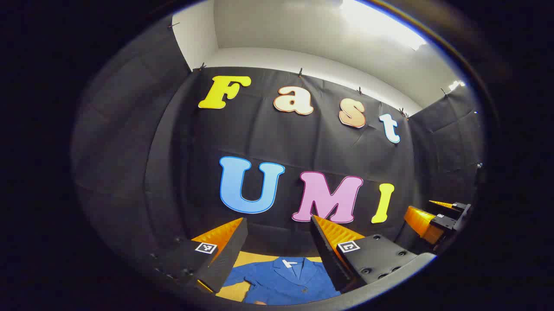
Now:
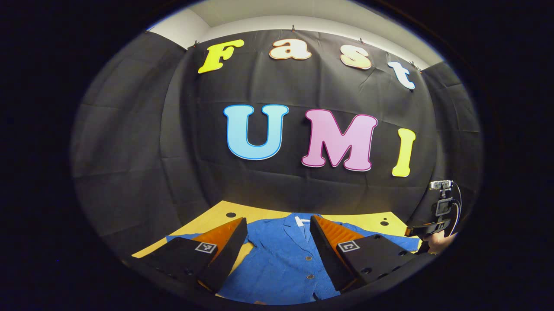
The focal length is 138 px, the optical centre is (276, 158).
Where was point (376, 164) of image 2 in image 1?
[357, 215]
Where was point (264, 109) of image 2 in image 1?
[261, 166]
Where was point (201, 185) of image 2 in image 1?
[184, 226]
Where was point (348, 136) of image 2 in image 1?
[336, 196]
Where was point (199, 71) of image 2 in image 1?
[199, 104]
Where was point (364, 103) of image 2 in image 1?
[353, 165]
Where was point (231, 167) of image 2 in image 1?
[219, 214]
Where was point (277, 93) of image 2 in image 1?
[275, 149]
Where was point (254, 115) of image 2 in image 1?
[251, 171]
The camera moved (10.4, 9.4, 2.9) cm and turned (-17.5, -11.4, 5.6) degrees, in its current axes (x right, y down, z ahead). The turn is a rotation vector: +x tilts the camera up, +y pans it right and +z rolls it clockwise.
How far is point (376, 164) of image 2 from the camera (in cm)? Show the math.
In image 1: (357, 215)
Lens distortion: too large to triangulate
Depth by eye ≈ 52.4 cm
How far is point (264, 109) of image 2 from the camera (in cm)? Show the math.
In image 1: (261, 166)
Lens distortion: too large to triangulate
Depth by eye ≈ 57.2 cm
